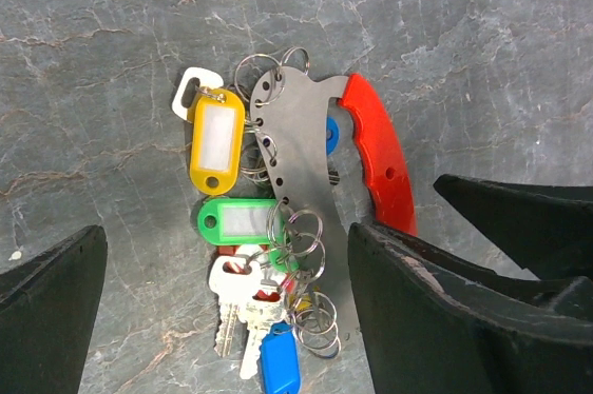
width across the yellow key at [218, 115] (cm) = 2.1
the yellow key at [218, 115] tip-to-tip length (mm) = 49
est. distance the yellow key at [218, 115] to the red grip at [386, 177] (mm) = 113
